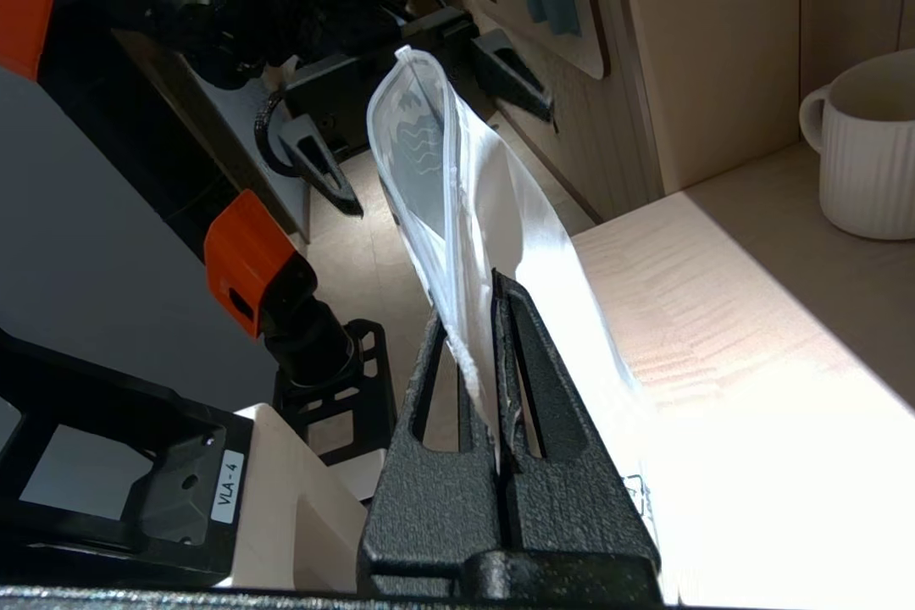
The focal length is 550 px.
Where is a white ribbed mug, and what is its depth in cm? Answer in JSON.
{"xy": [889, 134], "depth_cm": 32.8}
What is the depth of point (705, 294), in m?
0.413
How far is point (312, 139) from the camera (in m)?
0.285
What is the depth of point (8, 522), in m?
0.202
